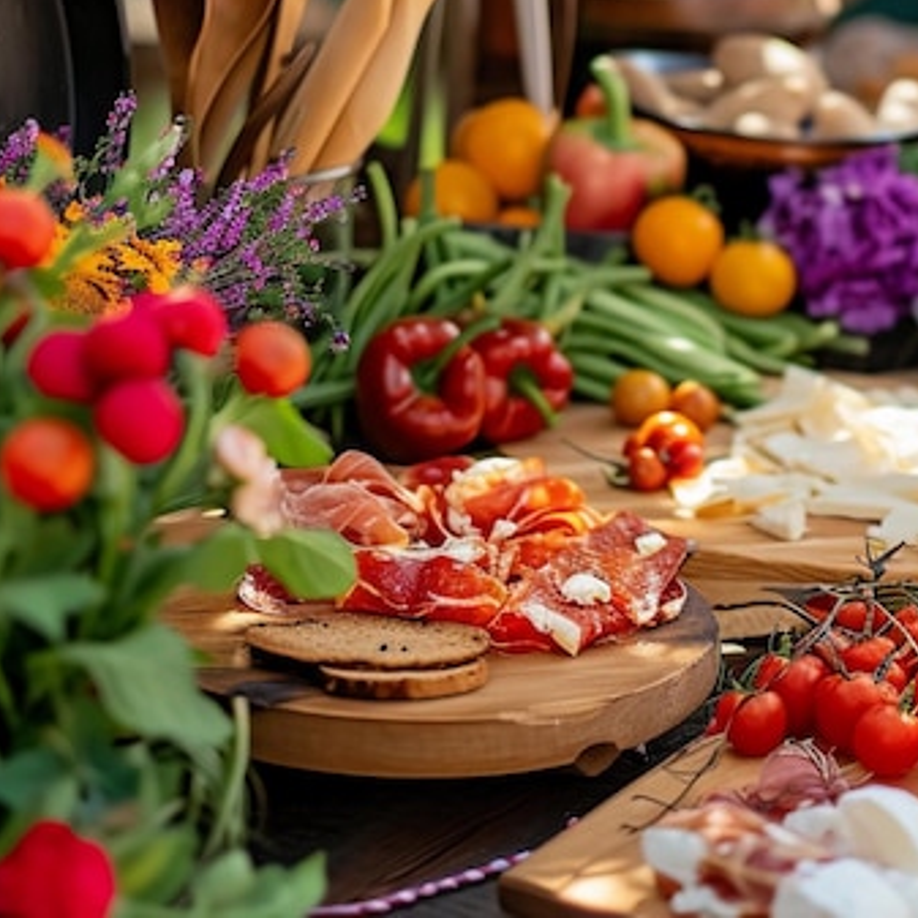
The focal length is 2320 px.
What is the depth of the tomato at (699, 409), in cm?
247.9
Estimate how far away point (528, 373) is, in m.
2.467
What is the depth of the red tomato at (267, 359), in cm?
135.9
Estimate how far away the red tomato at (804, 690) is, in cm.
178.5
